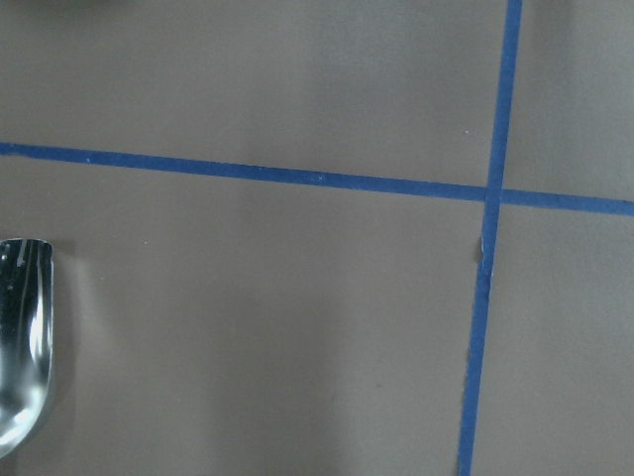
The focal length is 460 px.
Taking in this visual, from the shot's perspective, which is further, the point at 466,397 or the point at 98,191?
the point at 98,191

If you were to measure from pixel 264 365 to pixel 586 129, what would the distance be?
273 millimetres

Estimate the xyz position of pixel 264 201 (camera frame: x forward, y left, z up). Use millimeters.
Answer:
(324, 38, 25)

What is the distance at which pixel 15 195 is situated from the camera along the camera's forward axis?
1.110 ft

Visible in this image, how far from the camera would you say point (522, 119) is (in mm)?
311

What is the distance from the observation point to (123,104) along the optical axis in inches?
13.09

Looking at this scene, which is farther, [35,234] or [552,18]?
[35,234]

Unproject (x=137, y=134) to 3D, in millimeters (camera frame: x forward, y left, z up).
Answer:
(331, 131, 74)

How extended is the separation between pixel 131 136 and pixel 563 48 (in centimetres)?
30.7

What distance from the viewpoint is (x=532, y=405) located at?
12.12 inches

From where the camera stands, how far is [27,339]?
317 mm

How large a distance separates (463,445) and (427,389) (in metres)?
0.045

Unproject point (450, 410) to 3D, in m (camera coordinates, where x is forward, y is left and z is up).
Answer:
(0.312, -0.090, -0.118)

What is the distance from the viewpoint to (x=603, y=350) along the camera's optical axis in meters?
0.305

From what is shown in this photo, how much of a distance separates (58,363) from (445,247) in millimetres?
291

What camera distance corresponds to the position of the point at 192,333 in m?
0.326

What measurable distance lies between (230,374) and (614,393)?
0.261m

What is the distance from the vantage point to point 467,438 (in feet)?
1.020

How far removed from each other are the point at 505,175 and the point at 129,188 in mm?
265

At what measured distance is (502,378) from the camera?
0.310 meters
